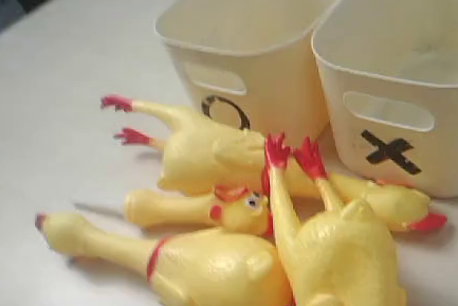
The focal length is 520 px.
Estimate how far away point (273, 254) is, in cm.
41.1
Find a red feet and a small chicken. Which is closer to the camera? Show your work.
Red feet: pixel (308, 156), depth ≈ 48.5 cm
Small chicken: pixel (337, 256), depth ≈ 36.7 cm
Comparison: 36.7 < 48.5
Closer: small chicken
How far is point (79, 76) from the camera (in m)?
0.787
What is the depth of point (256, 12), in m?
0.662
